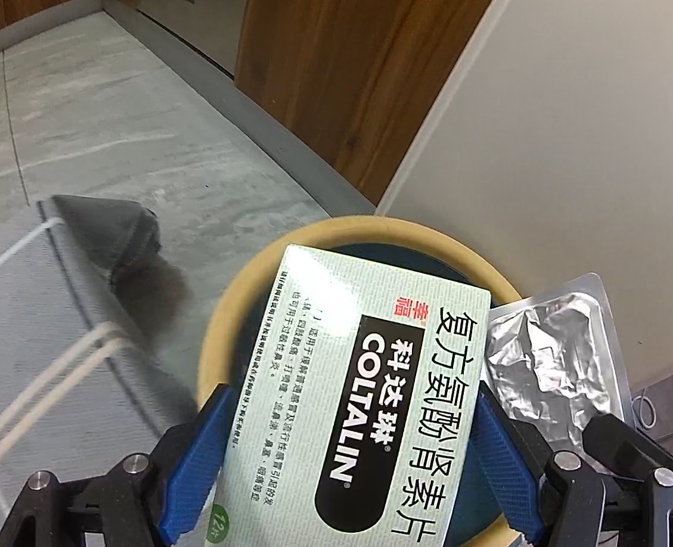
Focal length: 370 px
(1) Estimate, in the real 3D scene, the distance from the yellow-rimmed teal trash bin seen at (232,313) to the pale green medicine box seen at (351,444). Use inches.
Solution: Best guess: 5.3 in.
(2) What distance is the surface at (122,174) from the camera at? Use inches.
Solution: Roughly 22.3 in from the viewpoint.
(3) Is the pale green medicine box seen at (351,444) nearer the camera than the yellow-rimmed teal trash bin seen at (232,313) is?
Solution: Yep
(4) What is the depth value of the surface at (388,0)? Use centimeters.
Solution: I'd estimate 33.5 cm.
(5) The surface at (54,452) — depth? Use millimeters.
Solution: Roughly 157 mm.
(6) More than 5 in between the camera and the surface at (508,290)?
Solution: Yep
